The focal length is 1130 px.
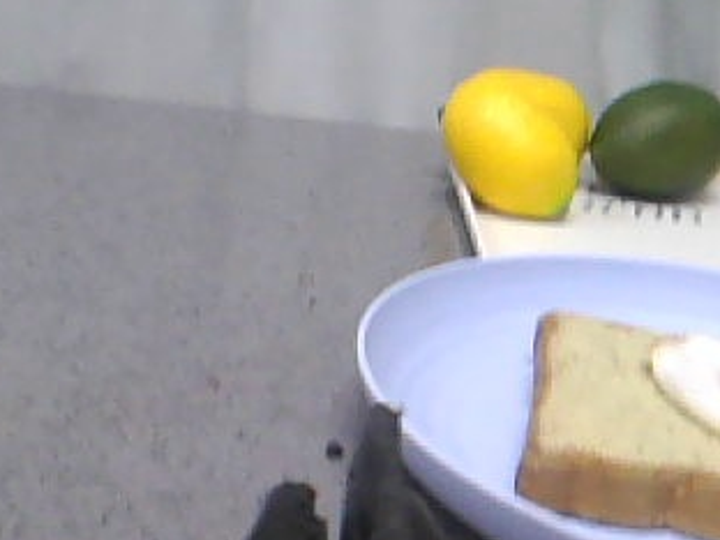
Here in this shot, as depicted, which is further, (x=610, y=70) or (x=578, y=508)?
(x=610, y=70)

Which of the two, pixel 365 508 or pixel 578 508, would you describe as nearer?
pixel 365 508

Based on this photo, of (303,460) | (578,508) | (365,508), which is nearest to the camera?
(365,508)

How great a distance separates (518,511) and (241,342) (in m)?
0.171

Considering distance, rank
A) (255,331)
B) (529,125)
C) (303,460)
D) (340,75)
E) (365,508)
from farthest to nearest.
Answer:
(340,75) > (529,125) > (255,331) > (303,460) > (365,508)

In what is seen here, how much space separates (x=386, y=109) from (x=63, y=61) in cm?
21.9

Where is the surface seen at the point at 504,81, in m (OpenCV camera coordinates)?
(0.079, -0.103, 0.628)

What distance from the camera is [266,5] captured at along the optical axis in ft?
2.479

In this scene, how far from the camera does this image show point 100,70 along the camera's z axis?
76.1 cm

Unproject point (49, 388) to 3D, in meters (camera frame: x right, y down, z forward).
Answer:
(-0.099, 0.038, 0.359)

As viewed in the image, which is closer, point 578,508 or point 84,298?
point 578,508

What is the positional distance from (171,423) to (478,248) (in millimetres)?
206

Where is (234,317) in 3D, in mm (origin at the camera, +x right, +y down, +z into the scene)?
(-48, 18, 433)

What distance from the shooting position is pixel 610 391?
1.121 ft

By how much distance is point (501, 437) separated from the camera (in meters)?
0.349

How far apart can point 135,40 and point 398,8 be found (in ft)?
0.577

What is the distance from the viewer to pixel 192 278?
1.536 feet

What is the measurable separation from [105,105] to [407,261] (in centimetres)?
31.3

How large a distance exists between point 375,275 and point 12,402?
19.1 cm

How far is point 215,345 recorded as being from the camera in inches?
16.04

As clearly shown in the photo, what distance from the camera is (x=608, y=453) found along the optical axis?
304 mm

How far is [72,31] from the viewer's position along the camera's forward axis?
0.749 m

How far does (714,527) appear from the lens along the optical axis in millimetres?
305
